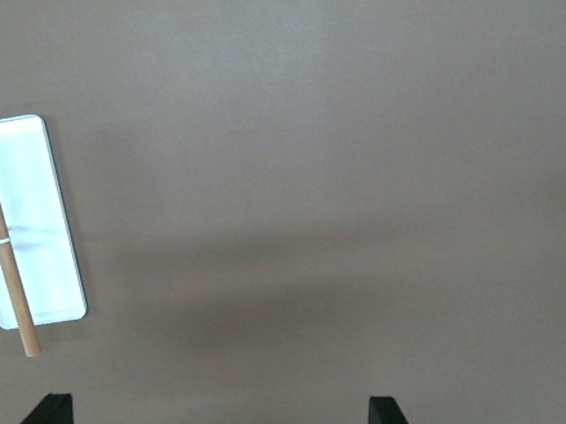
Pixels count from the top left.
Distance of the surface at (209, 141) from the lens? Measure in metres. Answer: 0.557 metres
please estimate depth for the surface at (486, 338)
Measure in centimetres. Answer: 62.0 centimetres
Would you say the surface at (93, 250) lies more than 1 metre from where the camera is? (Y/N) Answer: N
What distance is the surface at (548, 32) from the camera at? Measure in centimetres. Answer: 55.9 centimetres
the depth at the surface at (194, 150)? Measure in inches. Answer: 21.9 inches
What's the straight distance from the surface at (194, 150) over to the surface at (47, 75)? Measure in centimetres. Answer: 17.9 centimetres
